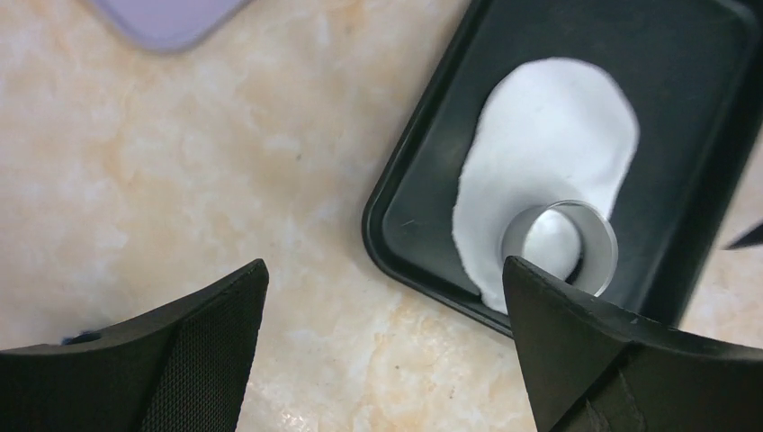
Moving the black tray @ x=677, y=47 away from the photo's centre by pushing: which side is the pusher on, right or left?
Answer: Left
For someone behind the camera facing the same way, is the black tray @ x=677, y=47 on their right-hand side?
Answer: Yes
